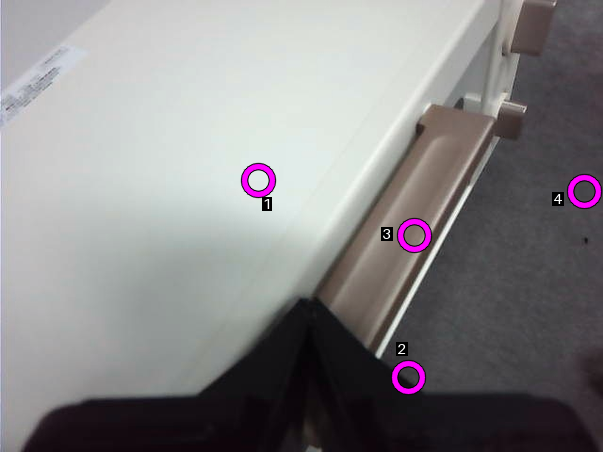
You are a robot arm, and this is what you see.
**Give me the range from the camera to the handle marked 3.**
Looks like 5.4 inches.

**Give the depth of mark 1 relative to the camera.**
Around 5.9 inches.

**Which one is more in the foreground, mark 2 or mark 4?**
Should be mark 2.

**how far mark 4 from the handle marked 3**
About 11.1 inches apart.

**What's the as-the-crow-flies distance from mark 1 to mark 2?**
roughly 8.3 inches

